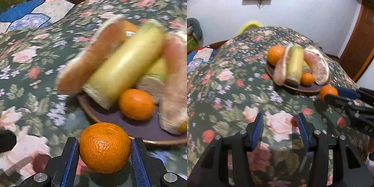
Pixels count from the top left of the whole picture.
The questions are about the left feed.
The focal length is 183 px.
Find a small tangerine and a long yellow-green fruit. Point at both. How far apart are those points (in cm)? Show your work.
Small tangerine: at (105, 148), depth ≈ 10.7 cm
Long yellow-green fruit: at (126, 66), depth ≈ 17.7 cm
Difference across the image ≈ 6.6 cm
Depth difference = 17.7 − 10.7 = 7.0 cm
Total distance = √(difference across the image² + depth difference²) = √(6.6² + 7.0²) = 9.6 cm
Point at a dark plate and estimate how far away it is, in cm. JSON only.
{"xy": [182, 139], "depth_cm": 14.2}
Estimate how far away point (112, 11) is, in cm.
46.9
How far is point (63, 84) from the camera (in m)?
0.172
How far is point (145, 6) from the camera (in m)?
0.457
